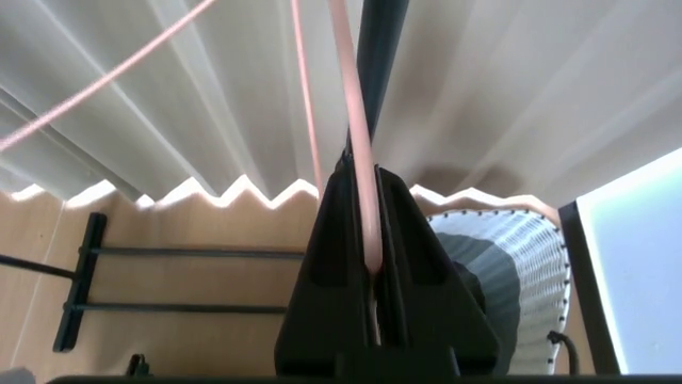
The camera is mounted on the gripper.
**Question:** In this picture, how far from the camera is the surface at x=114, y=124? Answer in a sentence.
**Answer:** The distance from the camera to the surface at x=114, y=124 is 70.4 centimetres.

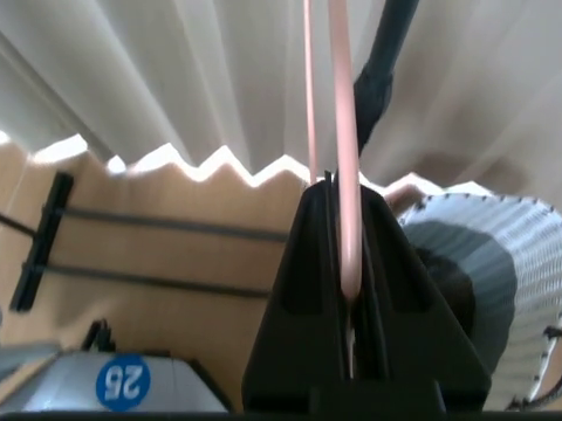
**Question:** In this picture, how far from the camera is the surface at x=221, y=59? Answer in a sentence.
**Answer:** The distance from the camera to the surface at x=221, y=59 is 71.9 centimetres.

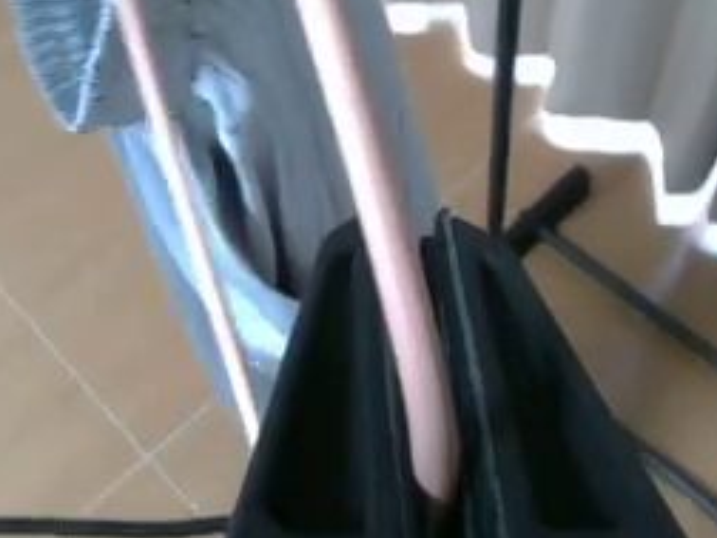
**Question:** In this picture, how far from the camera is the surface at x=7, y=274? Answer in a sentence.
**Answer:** The distance from the camera to the surface at x=7, y=274 is 124.7 centimetres.

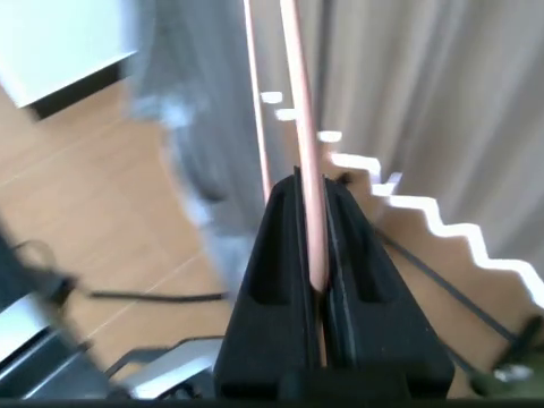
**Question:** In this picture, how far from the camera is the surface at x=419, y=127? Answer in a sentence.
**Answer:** The distance from the camera to the surface at x=419, y=127 is 102.2 centimetres.

